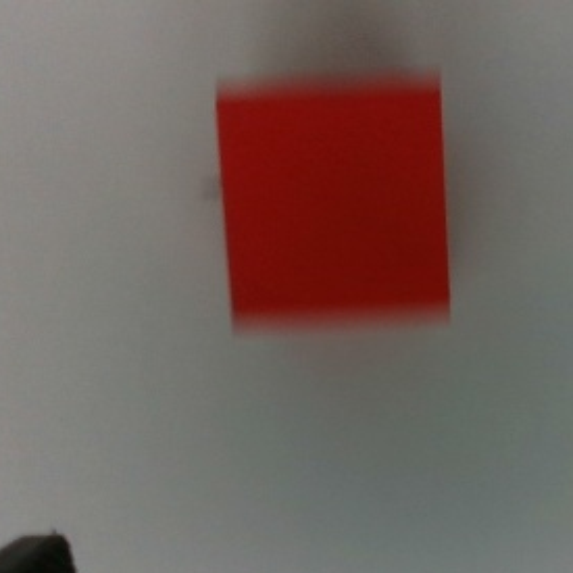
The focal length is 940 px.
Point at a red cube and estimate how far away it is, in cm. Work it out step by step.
Pixel: (330, 142)
Opposite edges: (225, 206), (444, 196)
Span in the image = √((444 − 225)² + (206 − 196)²) = 219 px
Physical span ≈ 4.6 cm
Depth = focal length × physical span ÷ span in the image = 940 × 4.6 ÷ 219 = 19.7 cm
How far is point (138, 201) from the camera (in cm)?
25.6
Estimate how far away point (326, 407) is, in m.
0.262
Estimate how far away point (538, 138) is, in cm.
25.6
